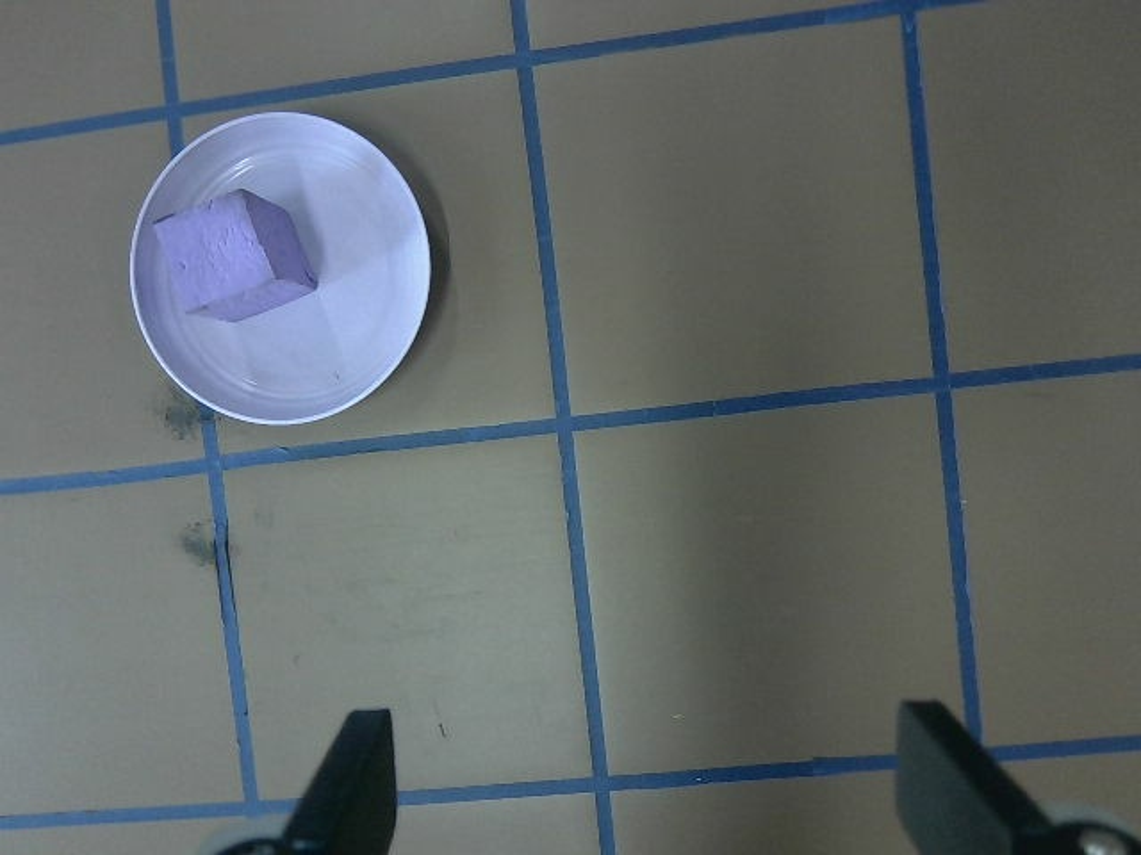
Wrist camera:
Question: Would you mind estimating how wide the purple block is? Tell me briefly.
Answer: Around 83 millimeters across.

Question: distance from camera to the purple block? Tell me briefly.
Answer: Roughly 489 millimeters from the viewpoint.

